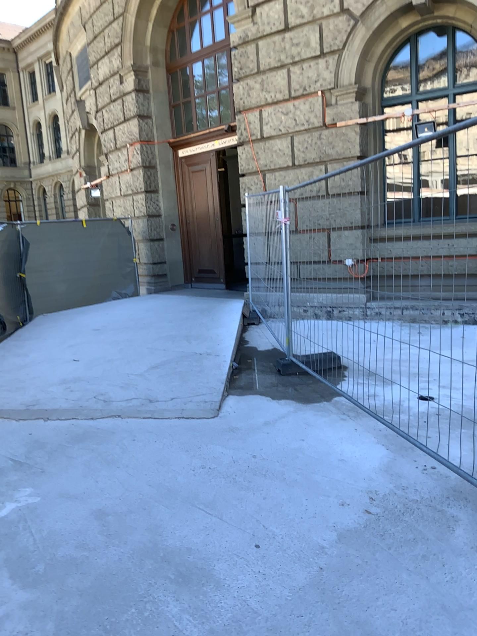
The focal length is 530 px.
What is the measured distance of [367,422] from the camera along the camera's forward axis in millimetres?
4160

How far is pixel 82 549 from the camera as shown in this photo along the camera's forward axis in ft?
8.31

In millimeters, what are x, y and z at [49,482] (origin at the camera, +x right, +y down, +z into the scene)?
(-1178, 1029, 3295)

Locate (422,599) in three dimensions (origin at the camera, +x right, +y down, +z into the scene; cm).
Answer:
(72, 111, 209)

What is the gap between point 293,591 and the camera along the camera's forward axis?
85.1 inches

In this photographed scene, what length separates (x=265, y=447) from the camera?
12.1ft

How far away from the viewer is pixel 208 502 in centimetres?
294

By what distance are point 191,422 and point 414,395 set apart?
1.88m

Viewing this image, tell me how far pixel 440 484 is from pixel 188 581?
5.14ft

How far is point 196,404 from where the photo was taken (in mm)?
4652

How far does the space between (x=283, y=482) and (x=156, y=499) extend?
2.44 feet

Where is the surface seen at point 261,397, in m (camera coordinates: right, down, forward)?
(0.20, 0.74, 4.86)

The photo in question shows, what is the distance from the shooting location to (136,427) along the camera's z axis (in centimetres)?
423

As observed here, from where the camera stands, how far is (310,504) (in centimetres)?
285

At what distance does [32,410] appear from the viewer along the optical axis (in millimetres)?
4750

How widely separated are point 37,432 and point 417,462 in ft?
9.39

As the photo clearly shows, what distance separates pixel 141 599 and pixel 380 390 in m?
3.15
